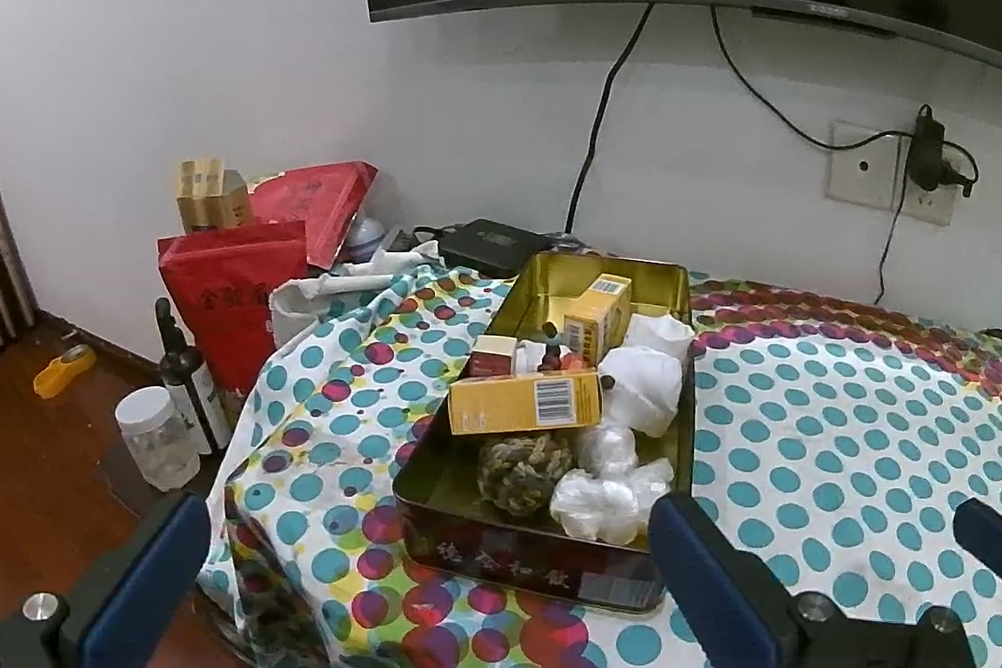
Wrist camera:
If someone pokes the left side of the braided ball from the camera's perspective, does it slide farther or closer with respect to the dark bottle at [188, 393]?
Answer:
farther
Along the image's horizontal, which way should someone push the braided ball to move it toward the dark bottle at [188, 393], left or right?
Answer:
left
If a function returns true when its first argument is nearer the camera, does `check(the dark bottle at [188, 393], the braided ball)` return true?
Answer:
no
